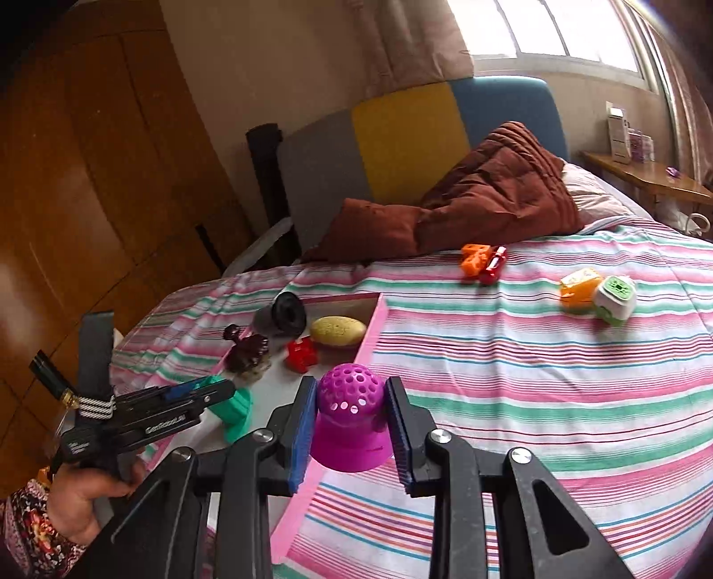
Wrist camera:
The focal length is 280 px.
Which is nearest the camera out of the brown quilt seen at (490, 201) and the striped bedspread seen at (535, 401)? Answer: The striped bedspread is closer to the camera.
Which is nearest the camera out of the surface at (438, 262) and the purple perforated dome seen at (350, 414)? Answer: The purple perforated dome seen at (350, 414) is closer to the camera.
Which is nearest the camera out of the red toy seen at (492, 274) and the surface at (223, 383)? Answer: The surface at (223, 383) is closer to the camera.
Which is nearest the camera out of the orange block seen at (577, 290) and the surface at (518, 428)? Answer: The surface at (518, 428) is closer to the camera.
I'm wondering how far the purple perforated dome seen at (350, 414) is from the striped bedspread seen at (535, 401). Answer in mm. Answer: Somewhere around 181 millimeters.
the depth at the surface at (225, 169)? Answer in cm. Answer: It's roughly 134.3 centimeters from the lens.
